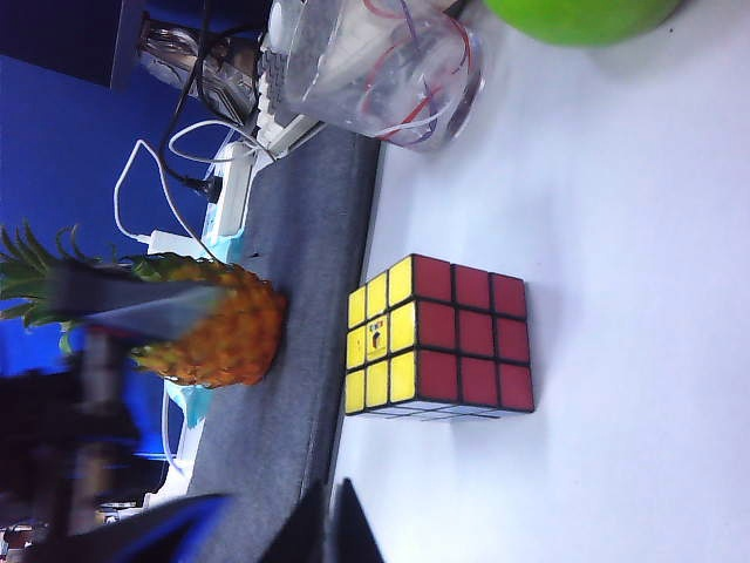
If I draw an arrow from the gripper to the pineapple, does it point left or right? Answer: left
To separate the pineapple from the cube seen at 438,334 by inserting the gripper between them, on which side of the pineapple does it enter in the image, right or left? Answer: right
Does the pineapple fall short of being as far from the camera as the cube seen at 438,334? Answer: no
